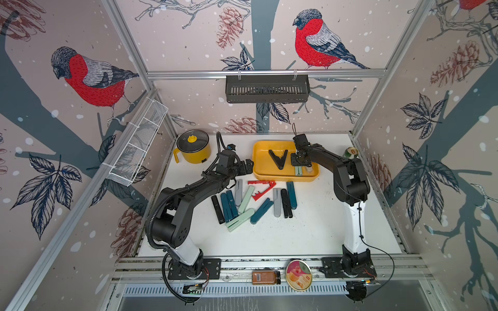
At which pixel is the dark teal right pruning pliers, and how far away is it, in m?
(291, 190), 0.951 m
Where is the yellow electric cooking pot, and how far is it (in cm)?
(194, 145), 101.8 cm
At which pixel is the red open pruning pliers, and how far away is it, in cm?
(258, 195), 93.9 cm
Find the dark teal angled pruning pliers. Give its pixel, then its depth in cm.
(267, 203), 91.0 cm
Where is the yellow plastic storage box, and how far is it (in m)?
(264, 169), 1.054 m
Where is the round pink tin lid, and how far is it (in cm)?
(299, 272), 70.6 cm
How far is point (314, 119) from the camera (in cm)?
120.4
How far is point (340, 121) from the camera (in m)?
1.213
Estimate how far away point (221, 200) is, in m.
0.925
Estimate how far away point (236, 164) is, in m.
0.839
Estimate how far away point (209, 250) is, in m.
0.800
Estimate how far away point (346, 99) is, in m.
1.091
